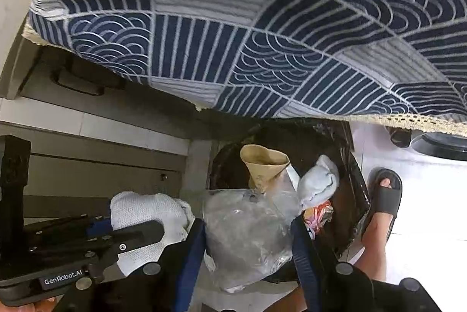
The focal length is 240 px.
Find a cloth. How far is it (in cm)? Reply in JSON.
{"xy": [317, 185], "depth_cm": 37.2}
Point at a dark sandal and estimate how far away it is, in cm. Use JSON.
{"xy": [385, 199], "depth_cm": 67.9}
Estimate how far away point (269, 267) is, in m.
0.102
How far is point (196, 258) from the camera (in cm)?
9.7
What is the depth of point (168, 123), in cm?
92.5
